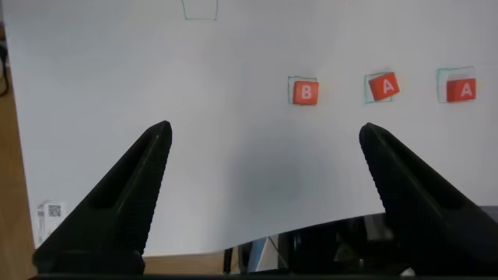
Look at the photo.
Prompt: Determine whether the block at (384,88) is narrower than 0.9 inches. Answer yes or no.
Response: no

